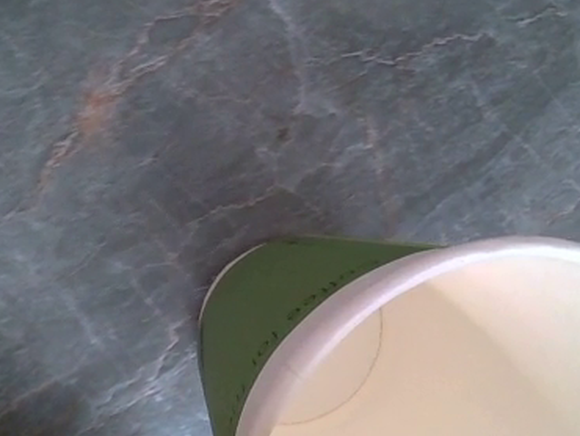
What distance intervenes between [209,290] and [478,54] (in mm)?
114

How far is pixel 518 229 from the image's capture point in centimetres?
21.9

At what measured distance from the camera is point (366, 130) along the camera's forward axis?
0.202 meters

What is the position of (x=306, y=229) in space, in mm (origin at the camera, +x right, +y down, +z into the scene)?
(5, 4, 202)

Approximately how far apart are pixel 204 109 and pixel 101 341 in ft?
0.264

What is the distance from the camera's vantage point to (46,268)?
18.6 cm

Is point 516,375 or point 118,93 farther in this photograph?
point 118,93

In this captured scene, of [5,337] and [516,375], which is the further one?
[5,337]

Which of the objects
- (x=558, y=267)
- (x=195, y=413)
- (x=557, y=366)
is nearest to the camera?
(x=558, y=267)

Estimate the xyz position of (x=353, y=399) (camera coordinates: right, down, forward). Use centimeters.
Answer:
(1.9, 5.4, 18.2)

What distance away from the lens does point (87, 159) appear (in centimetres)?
18.4

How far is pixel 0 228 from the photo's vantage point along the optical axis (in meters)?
0.181

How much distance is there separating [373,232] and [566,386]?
0.087 m

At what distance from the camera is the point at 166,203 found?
7.53 inches

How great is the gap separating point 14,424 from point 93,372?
0.103 ft

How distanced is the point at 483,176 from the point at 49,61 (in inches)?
5.59

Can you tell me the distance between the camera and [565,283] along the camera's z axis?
11.4 centimetres

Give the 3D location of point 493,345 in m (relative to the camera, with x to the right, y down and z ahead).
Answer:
(0.048, 0.031, 0.149)

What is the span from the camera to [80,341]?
0.191 m

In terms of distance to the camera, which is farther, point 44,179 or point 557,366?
point 44,179

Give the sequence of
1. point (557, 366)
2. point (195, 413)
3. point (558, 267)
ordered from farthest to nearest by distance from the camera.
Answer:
point (195, 413) > point (557, 366) > point (558, 267)

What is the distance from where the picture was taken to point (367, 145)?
20.3 centimetres

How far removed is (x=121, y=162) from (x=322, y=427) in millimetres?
100
